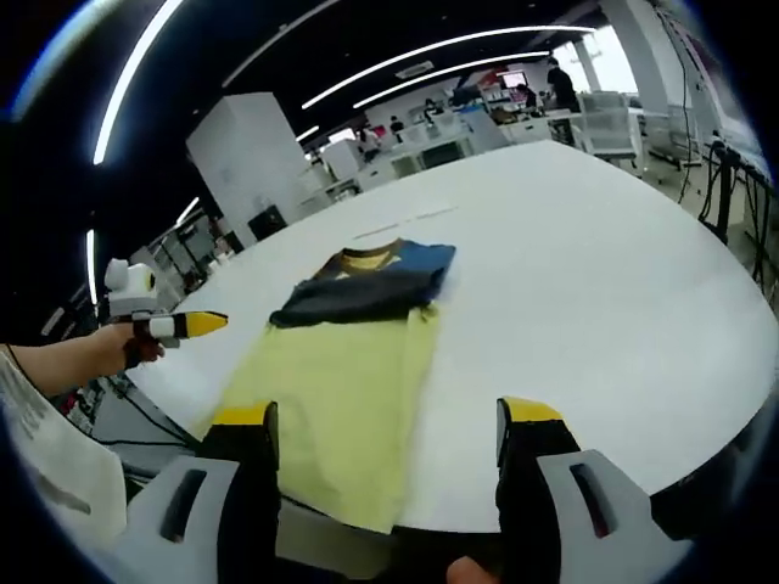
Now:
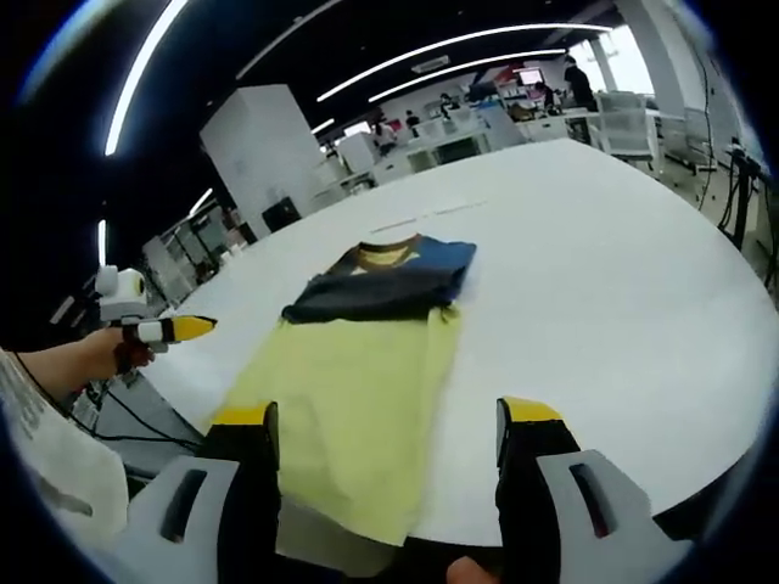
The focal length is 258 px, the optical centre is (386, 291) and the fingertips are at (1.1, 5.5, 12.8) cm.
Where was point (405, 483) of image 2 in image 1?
[390, 477]
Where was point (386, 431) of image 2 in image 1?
[370, 427]
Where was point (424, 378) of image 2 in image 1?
[404, 378]
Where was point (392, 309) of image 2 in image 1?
[375, 311]
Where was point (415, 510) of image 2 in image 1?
[400, 502]
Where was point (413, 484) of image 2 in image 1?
[397, 479]
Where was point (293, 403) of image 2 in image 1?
[283, 403]
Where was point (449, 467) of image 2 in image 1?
[431, 467]
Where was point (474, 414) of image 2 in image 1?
[454, 411]
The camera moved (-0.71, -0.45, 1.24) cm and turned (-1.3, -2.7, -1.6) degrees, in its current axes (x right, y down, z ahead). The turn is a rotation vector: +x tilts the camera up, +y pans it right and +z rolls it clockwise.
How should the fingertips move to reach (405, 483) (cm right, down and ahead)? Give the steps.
In image 1: (390, 477)
Lens distortion: too large to triangulate
Depth ≈ 14.8 cm
Right of the camera ≈ 1.4 cm
Down from the camera ≈ 13.9 cm
Offset = (right, down, depth) - fingertips = (1.4, 13.9, 14.8) - (1.1, 5.5, 12.8) = (0.3, 8.4, 2.0) cm
Between the fingers? no
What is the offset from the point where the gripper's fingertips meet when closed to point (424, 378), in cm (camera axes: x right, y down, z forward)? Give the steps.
In image 1: (404, 378)
Lens distortion: small
Corrected for the turn = (404, 378) rotated by (1.3, 2.7, 1.6) degrees = (414, 373)
Shift in x = 414 - 424 = -10 px
Pixels from centre = 414 - 386 = 28 px
Depth = (focal length · move right - pixels from centre · move ahead) / shift = (258 · (-0.71) - 28 · 1.24) / (-10) = (-183.18 - 34.72) / (-10) = -217.9 / (-10) = 21.8 cm
Right of the camera ≈ 3.4 cm
Down from the camera ≈ 7.8 cm
Offset = (right, down, depth) - fingertips = (3.4, 7.8, 21.8) - (1.1, 5.5, 12.8) = (2.3, 2.3, 9.0) cm
Between the fingers? no
